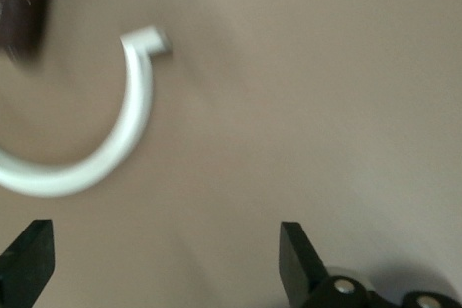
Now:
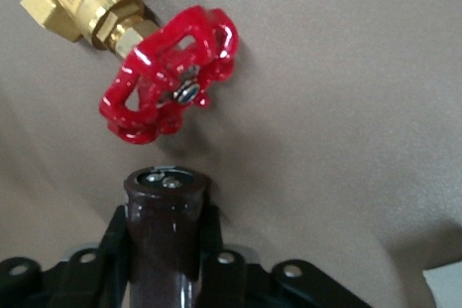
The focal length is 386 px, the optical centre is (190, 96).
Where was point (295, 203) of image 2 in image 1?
[83, 2]
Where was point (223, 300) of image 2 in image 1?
on the gripper
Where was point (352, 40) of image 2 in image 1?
out of view
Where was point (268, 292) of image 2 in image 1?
on the gripper
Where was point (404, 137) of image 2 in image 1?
out of view
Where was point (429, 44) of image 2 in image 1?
out of view
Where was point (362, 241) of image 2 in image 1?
[112, 27]
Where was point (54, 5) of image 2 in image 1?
out of view
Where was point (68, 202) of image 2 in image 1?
out of view
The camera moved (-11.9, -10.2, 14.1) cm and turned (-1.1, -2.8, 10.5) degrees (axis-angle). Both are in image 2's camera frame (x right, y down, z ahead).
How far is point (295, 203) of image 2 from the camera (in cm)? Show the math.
Same point in image 1: (83, 2)
Lens distortion: small
Corrected for the turn = (83, 2) rotated by (1.1, 2.8, -10.5) degrees = (87, 15)
Shift in x = 87 - 295 = -208 px
Pixels from centre = 87 - 190 = -103 px
Depth = (focal length * move right - pixels from centre * move ahead) / shift = (386 * (-11.9) - (-103) * 14.1) / (-208) = (-4593.4 - (-1452.3)) / (-208) = -3141.1 / (-208) = 15.1 cm
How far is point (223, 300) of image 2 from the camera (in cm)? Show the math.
Same point in image 1: it moves with the camera, so can't triangulate
Estimated depth ~ 9.1 cm
